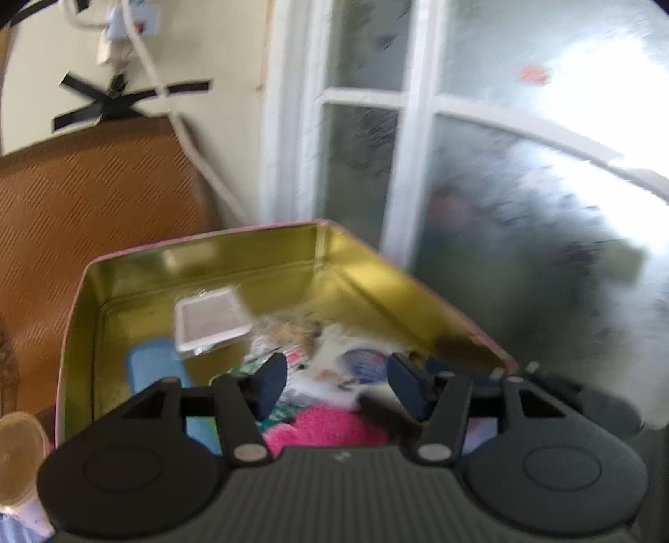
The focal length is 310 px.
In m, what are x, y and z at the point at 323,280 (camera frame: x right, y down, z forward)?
(-0.024, -0.010, 0.395)

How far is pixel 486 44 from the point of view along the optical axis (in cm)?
23.4

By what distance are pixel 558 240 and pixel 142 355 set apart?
0.415 m

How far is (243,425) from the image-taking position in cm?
6.9

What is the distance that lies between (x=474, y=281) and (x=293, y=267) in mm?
233

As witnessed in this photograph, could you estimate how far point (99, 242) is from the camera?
0.926 feet

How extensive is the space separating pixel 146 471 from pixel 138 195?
1.196 feet

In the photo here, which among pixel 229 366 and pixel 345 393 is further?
pixel 229 366

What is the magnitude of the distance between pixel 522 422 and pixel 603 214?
1.000 feet

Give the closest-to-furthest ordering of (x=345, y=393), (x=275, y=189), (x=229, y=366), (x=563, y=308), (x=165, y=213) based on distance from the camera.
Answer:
(x=345, y=393) → (x=229, y=366) → (x=563, y=308) → (x=165, y=213) → (x=275, y=189)

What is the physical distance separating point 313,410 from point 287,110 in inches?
17.77

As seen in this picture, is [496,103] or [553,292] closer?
[496,103]

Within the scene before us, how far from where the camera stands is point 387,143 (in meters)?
0.394

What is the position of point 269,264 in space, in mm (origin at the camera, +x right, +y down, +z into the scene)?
(-92, -30, 388)

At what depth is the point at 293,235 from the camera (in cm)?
38.3

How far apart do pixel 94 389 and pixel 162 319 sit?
0.114 metres

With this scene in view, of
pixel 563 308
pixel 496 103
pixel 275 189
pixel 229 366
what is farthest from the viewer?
pixel 275 189

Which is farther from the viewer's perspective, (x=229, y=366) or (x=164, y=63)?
(x=164, y=63)

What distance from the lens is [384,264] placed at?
0.319 metres

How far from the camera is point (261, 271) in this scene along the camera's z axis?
384mm

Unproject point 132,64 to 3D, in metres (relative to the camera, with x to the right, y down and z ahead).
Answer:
(-0.261, -0.277, 0.243)

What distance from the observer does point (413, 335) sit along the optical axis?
30.0 cm

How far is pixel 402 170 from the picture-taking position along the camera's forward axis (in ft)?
1.148
